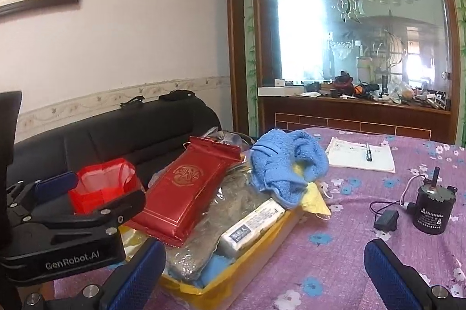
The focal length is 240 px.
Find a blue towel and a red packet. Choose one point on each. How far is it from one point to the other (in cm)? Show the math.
Blue towel: pixel (278, 149), depth ≈ 29.5 cm
Red packet: pixel (177, 200), depth ≈ 25.1 cm
Difference in the image plane ≈ 12.7 cm
Depth difference = 29.5 - 25.1 = 4.4 cm
Distance = √(difference in the image plane² + depth difference²) = √(12.7² + 4.4²) = 13.4 cm
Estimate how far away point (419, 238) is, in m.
0.267
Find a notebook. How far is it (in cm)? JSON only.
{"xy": [343, 154], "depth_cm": 58.6}
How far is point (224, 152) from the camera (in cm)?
33.2
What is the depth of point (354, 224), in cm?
31.6
